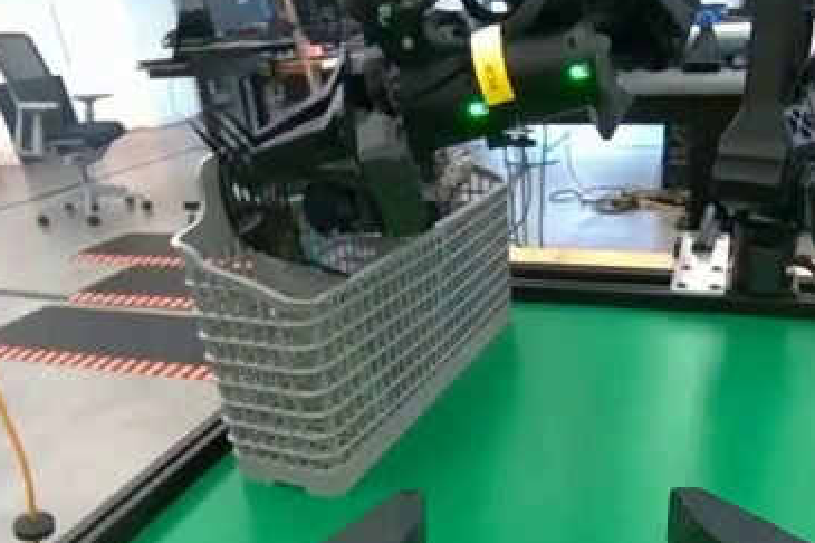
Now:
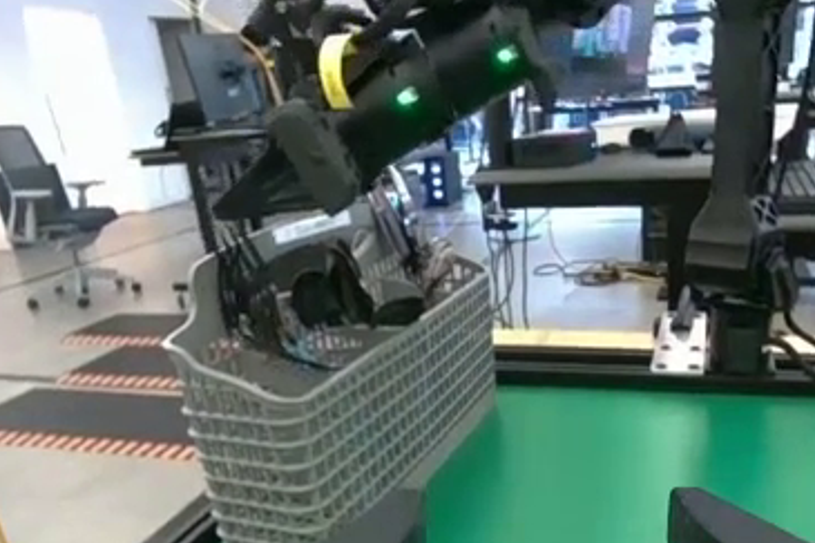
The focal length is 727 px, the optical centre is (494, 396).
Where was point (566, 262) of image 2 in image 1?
[583, 188]
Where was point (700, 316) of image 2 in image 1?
[722, 237]
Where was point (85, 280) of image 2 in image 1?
[95, 197]
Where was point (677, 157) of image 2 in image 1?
[706, 72]
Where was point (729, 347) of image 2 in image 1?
[752, 267]
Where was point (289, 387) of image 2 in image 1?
[300, 290]
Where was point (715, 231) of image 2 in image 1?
[746, 144]
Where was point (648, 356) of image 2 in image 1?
[668, 276]
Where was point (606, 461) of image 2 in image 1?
[621, 379]
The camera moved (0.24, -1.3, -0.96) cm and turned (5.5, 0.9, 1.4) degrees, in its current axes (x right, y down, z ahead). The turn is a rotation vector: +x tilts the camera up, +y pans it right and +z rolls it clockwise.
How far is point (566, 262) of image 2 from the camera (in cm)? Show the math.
Same point in image 1: (583, 188)
Lens distortion: small
With the camera's turn undone = (583, 188) rotated by (-5.5, -0.9, -1.4) degrees = (565, 260)
Parallax in y = 260 - 262 = -2 px, too small to triangulate
Depth ≈ 389.7 cm
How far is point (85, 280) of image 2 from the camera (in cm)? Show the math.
Same point in image 1: (95, 197)
Lens distortion: small
With the camera's turn undone = (95, 197) rotated by (-5.5, -0.9, -1.4) degrees = (85, 279)
Parallax in y = 279 - 280 = -1 px, too small to triangulate
Depth ≈ 464.6 cm
